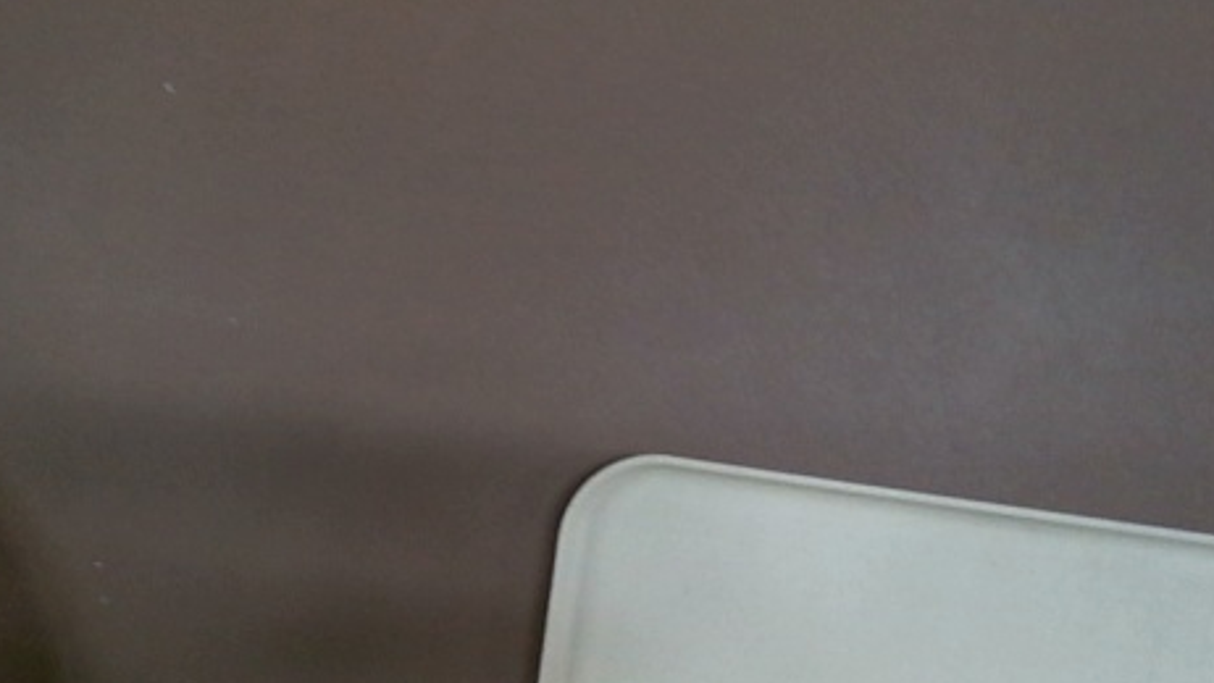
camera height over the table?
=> 368mm
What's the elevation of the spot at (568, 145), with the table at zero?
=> 0mm
